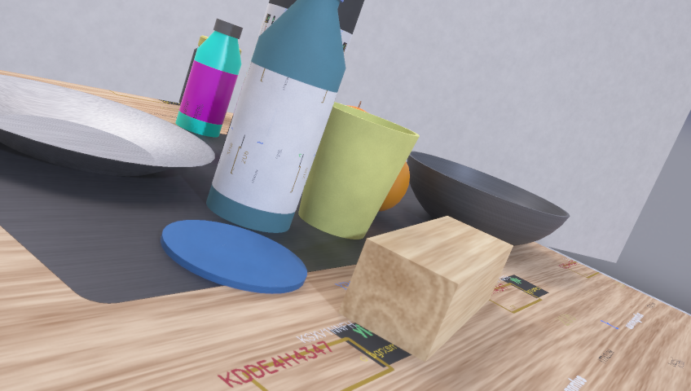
Please tell me whether the cup at (354, 171) or the coaster at (233, 257) is farther from the camera.
Answer:
the cup
i need the depth for the block at (424, 283)
In inches, please.
Answer:
about 12.1 inches
Which is further into the scene, point (250, 86) or point (90, 255)?
Answer:
point (250, 86)
